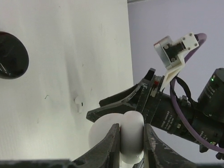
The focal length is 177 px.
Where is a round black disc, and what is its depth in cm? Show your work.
Position in the image: (5, 55)
Edges: (8, 33), (8, 78)
Size in the image = 78 − 33 = 45 px
True size ≈ 4.8 cm
Distance from the camera = focal length × true size / size in the image = 177 × 4.8 / 45 = 18.9 cm
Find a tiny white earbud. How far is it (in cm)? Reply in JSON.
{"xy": [78, 102], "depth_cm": 33.4}
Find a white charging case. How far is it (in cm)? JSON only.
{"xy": [133, 141], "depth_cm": 13.8}
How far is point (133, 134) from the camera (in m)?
0.139
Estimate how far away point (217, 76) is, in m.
0.216
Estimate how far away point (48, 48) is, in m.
0.263
